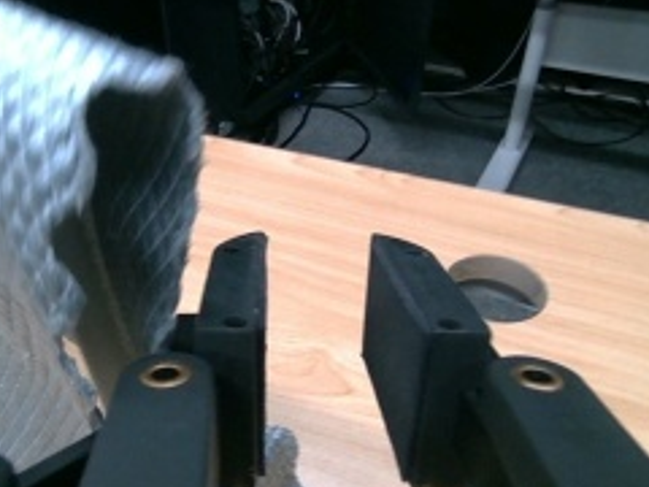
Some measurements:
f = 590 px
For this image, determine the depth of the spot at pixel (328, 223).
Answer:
35.0 centimetres
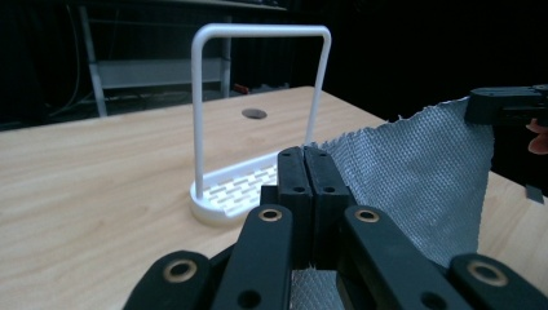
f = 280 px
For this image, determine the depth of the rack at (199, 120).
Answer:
25.3 centimetres
